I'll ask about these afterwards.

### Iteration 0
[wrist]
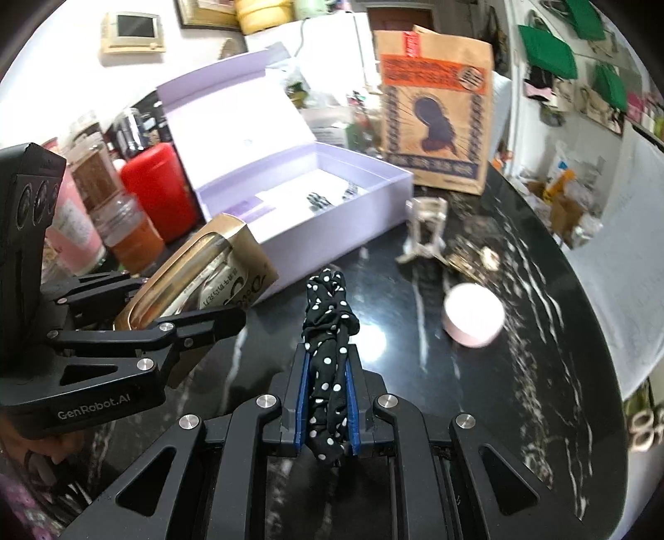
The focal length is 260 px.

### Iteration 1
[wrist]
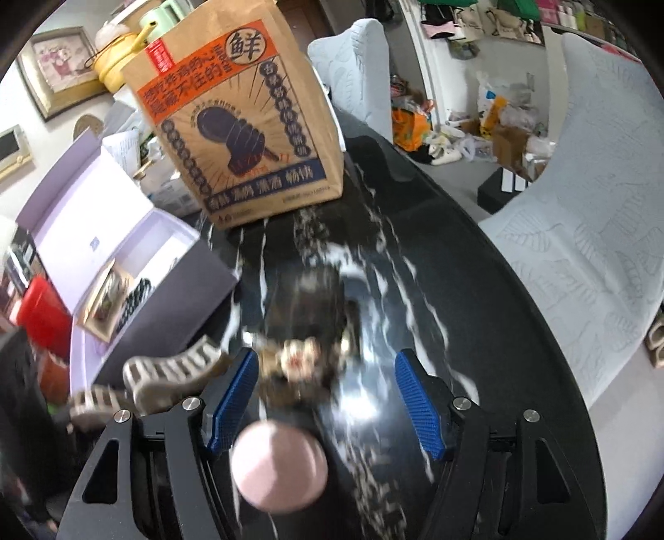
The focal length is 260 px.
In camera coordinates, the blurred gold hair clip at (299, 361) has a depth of 0.12 m.
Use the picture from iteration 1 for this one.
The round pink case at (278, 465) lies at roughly 0.10 m from the camera.
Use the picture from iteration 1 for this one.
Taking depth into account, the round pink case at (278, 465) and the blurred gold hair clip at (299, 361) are 0.06 m apart.
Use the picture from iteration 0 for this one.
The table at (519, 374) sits 0.15 m from the camera.
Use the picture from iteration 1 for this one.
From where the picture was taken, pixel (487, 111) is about 1.19 m away.
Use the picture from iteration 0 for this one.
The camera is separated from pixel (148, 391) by 0.07 m.
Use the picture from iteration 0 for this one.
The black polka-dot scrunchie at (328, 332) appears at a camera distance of 0.11 m.
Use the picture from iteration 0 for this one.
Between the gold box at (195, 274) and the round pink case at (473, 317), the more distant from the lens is the round pink case.
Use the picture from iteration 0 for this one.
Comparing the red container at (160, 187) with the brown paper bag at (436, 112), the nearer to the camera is the brown paper bag.
